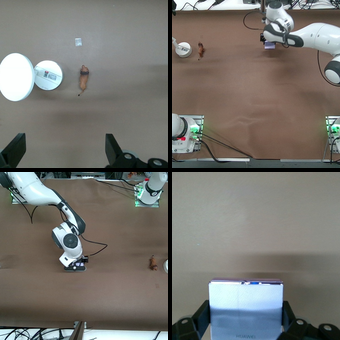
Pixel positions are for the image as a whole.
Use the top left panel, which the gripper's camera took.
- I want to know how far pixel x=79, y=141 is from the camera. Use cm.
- approx. 59.8 cm
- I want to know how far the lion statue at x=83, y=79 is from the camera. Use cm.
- approx. 52.0 cm
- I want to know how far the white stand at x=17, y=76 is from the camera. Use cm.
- approx. 31.6 cm
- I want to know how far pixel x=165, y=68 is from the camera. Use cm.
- approx. 57.3 cm
